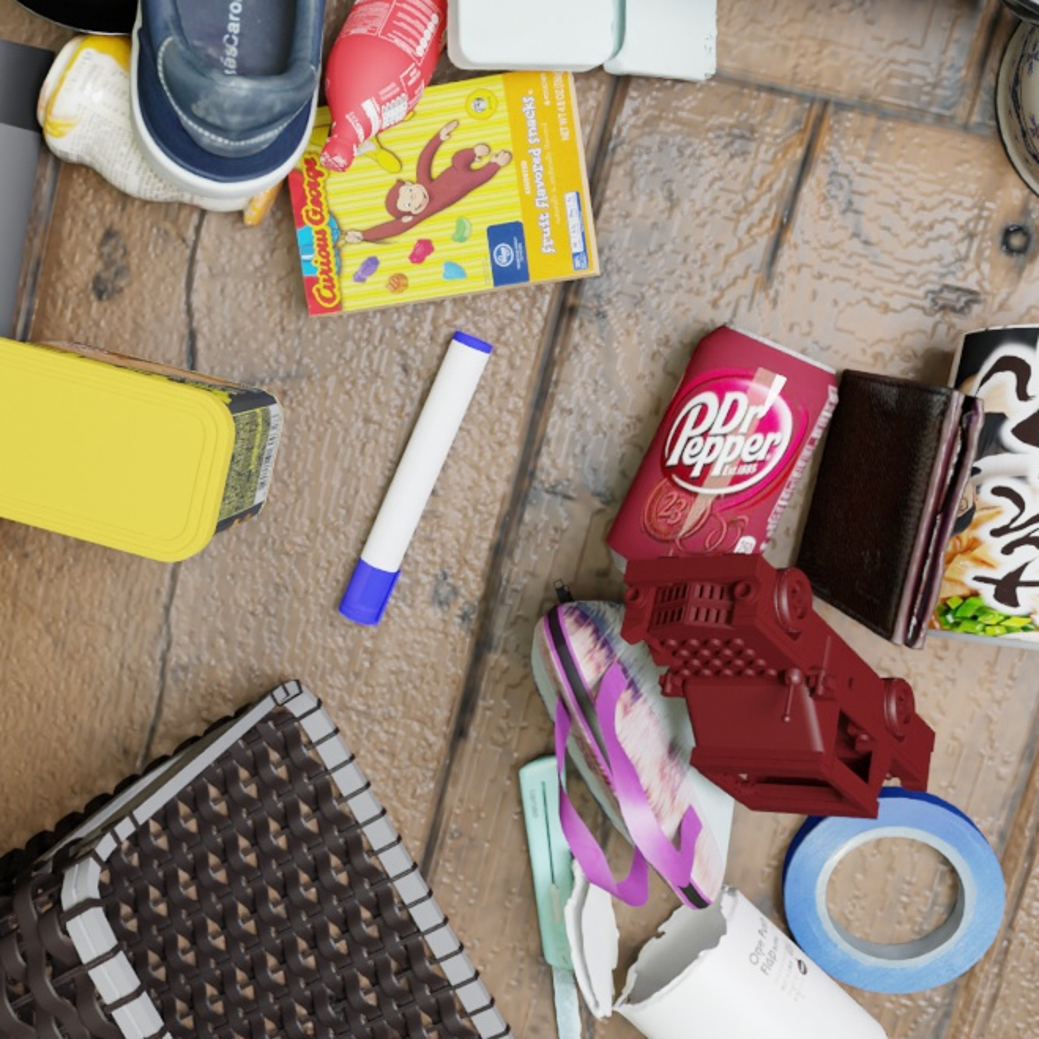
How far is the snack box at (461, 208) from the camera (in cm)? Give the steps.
Edge pixels: (292, 212), (585, 169)
Actual span ~ 13.1 cm
Span in the image = sqrt((585 - 292)**2 + (212 - 169)**2) = 296 px
Focal length ~ 1450 px
Depth = focal length * actual span / span in the image = 1450 * 13.1 / 296 = 64.2 cm
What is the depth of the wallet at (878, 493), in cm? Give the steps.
Edge pixels: (917, 381), (858, 622)
Actual span ~ 10.0 cm
Span in the image = sqrt((917 - 858)**2 + (622 - 381)**2) = 248 px
Depth = focal length * actual span / span in the image = 1450 * 10.0 / 248 = 58.5 cm
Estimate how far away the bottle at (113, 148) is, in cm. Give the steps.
Edge pixels: (64, 45), (255, 225)
Actual span ~ 11.8 cm
Span in the image = sqrt((255 - 64)**2 + (225 - 45)**2) = 262 px
Depth = focal length * actual span / span in the image = 1450 * 11.8 / 262 = 65.3 cm
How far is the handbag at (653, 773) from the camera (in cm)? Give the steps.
Edge pixels: (556, 603), (718, 894)
Actual span ~ 13.5 cm
Span in the image = sqrt((718 - 556)**2 + (894 - 603)**2) = 333 px
Depth = focal length * actual span / span in the image = 1450 * 13.5 / 333 = 58.8 cm
